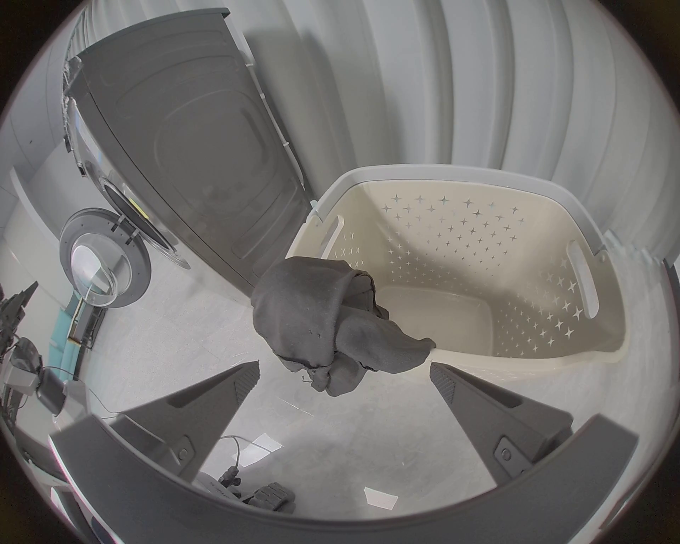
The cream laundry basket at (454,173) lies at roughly 22.8 centimeters from the camera.
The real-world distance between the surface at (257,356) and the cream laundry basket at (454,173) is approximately 66.4 centimeters.
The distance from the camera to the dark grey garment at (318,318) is 13.6 centimeters.
